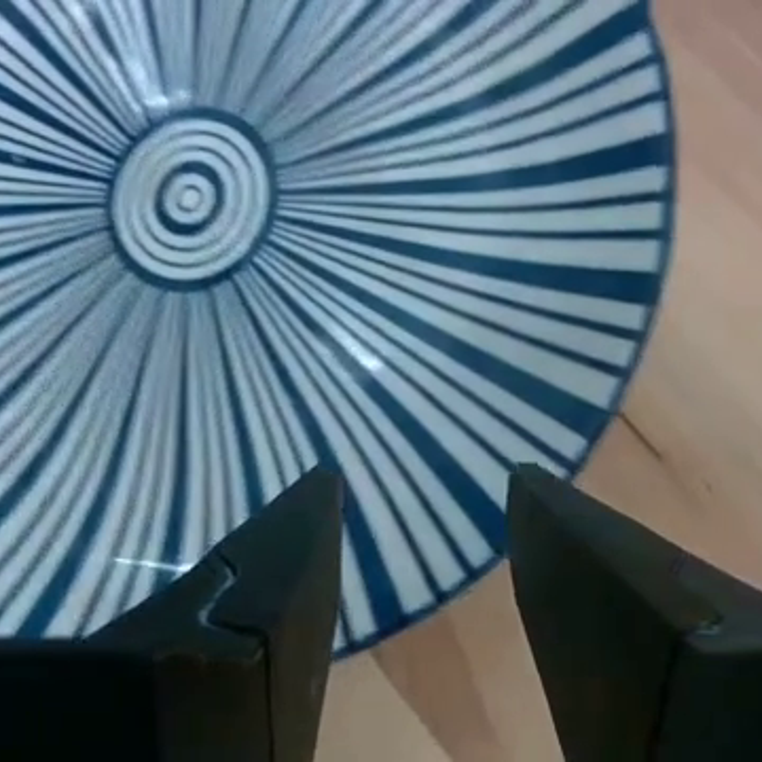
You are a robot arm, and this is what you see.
the patterned plate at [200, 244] lateral side vs the fingertips: left
TCP approach offset of the patterned plate: 2.8 in
Image up/down needed from the gripper's centerline for the patterned plate: up
